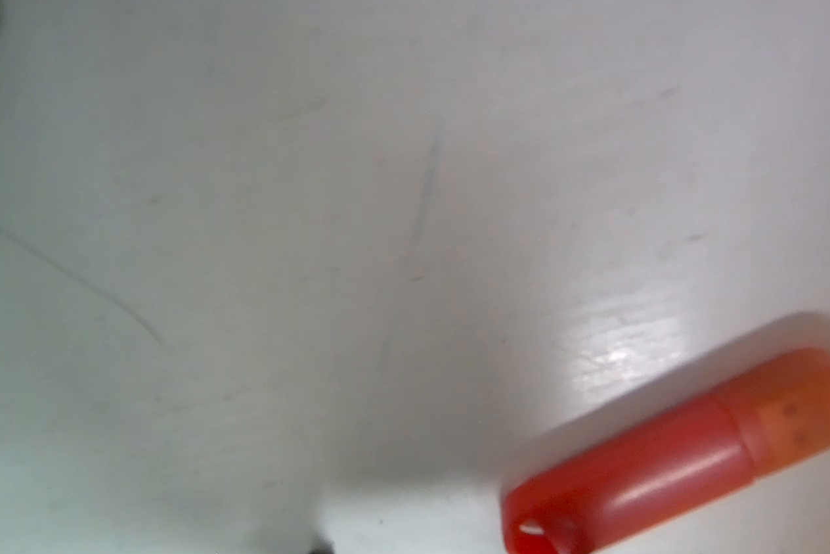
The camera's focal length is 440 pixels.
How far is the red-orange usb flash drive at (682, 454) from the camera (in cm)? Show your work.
Physical size ≈ 1.7 cm
Edges: (663, 411), (705, 505)
Apparent size = √((705 − 663)² + (505 − 411)²) = 103 px
Distance = focal length × physical size ÷ apparent size = 440 × 1.7 ÷ 103 = 7.3 cm
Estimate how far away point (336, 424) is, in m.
0.076
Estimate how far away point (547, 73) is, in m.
0.052
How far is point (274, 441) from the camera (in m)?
0.078
